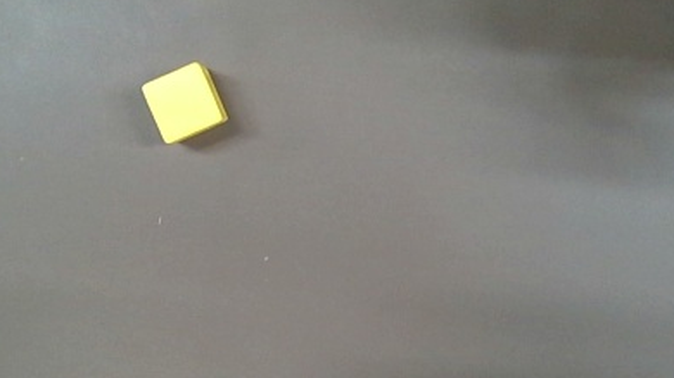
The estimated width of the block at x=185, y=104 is 52 mm.
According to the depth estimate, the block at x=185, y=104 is 516 mm from the camera.
